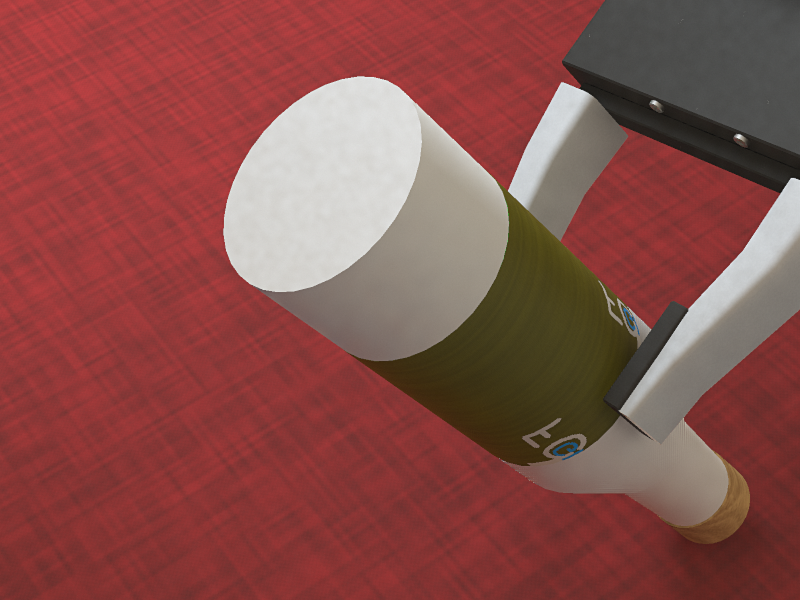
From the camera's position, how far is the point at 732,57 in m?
0.43

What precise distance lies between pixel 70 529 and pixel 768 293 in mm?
273

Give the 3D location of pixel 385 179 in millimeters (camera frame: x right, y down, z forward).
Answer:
(-3, -28, 344)

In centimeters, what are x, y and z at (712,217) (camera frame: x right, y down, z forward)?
(13.3, -3.5, 62.4)

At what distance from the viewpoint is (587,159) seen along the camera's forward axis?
18.51 inches

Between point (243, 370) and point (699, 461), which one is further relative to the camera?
point (243, 370)

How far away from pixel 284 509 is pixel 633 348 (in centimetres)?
17.3

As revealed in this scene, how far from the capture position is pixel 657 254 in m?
0.61

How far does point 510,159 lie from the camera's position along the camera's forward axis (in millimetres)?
651

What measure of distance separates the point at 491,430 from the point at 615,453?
0.140ft

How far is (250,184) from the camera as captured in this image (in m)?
0.37

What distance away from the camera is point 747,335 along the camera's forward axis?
408 millimetres

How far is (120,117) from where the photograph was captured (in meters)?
0.68

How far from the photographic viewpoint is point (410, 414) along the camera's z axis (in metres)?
0.56

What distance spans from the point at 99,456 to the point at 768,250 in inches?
10.84

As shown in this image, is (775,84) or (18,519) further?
(18,519)

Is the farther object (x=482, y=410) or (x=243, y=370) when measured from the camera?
(x=243, y=370)
